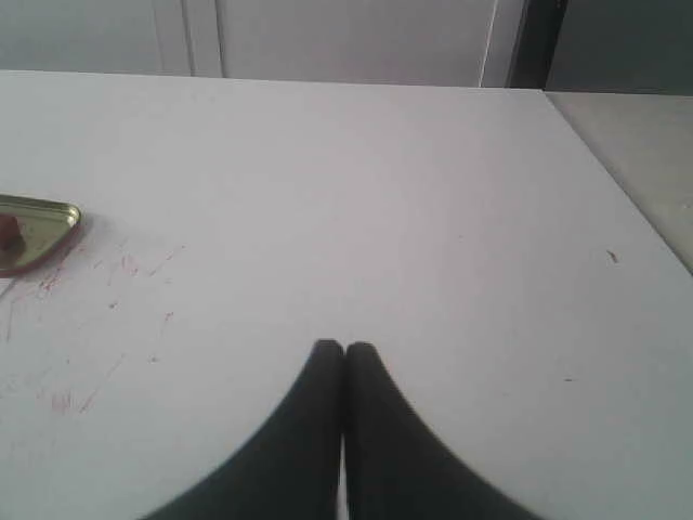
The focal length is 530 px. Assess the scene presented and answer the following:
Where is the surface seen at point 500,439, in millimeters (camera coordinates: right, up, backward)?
(81, -104, -279)

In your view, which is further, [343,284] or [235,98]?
[235,98]

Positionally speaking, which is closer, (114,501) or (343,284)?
(114,501)

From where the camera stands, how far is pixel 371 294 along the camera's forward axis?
366 millimetres

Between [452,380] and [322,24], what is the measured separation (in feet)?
2.504

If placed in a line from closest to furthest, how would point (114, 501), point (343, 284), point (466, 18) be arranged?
point (114, 501), point (343, 284), point (466, 18)

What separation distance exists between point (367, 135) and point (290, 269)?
9.09 inches

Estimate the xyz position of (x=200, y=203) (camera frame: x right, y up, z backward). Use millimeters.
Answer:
(-122, 29, -454)

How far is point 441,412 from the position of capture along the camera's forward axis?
0.954ft

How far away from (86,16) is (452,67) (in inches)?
25.26

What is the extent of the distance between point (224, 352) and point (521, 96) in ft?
1.676

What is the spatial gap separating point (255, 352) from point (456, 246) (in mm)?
178

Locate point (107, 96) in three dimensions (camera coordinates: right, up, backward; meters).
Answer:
(-0.277, 0.165, -0.630)

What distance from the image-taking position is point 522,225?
43.6 cm

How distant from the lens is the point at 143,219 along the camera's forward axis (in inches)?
16.96

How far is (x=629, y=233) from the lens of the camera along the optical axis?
431mm

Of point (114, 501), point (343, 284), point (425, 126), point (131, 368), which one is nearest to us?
point (114, 501)

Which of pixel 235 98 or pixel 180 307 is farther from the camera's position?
pixel 235 98

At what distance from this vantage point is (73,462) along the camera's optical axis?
0.263 metres

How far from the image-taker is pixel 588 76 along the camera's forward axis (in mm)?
951

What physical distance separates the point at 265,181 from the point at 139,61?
62.9 cm

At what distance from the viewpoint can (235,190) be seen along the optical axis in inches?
18.54

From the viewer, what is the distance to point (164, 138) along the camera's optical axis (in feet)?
1.801
